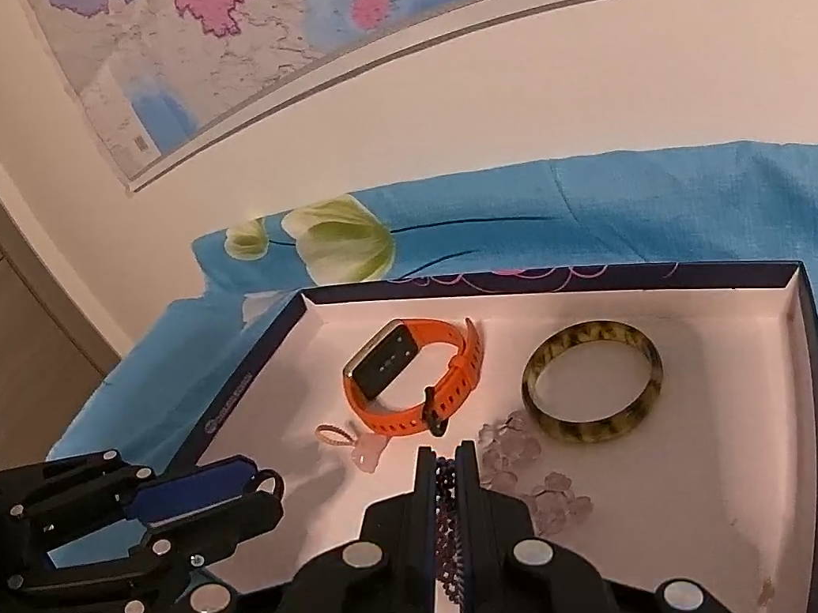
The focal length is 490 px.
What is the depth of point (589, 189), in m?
0.262
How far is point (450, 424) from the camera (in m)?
0.221
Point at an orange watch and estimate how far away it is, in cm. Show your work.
Position in the image: (400, 341)
Opposite edges: (343, 377), (479, 377)
Apparent size = 479 - 343 = 136 px
Real size ~ 6.9 cm
Depth = focal length * real size / apparent size = 490 * 6.9 / 136 = 24.9 cm
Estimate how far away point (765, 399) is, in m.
0.159
